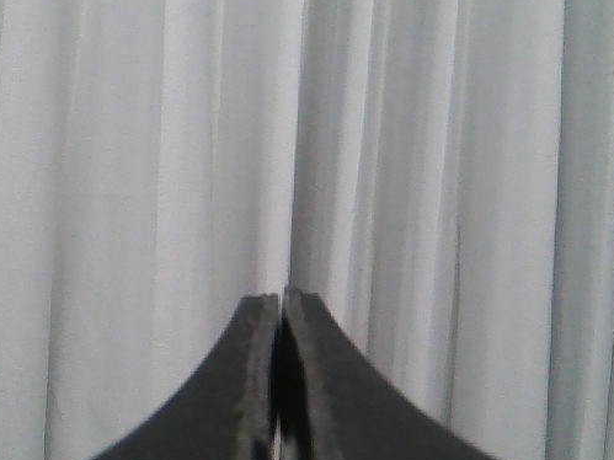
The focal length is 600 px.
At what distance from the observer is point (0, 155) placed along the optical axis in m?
0.59

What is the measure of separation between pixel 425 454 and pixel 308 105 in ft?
2.16

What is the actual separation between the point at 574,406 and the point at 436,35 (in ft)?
1.54

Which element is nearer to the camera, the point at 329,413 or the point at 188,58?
the point at 329,413

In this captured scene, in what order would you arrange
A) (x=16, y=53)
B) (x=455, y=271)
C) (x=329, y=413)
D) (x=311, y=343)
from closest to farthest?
(x=329, y=413) < (x=311, y=343) < (x=16, y=53) < (x=455, y=271)

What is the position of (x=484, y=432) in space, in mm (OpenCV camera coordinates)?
(206, 235, 737)

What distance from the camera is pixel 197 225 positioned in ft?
2.11

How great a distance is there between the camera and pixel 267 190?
0.67 metres

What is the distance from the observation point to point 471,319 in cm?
75.4

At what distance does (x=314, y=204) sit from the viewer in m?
0.71

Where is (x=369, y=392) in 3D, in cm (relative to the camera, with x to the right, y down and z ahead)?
(0.8, 2.2, 8.3)

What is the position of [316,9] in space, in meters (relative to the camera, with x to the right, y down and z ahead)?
(0.012, -0.262, 0.704)

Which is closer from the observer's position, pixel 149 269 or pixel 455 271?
pixel 149 269

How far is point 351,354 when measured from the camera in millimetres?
96

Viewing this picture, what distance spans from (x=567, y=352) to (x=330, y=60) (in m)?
0.45

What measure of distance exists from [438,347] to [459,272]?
10.3cm

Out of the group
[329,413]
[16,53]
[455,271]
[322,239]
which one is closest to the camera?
[329,413]

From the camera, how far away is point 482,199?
2.456ft

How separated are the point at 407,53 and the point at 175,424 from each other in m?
0.71

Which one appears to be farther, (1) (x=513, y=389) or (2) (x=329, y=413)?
(1) (x=513, y=389)

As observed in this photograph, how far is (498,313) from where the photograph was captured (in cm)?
74.2

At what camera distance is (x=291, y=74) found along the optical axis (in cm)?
66.7

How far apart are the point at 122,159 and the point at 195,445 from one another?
612mm
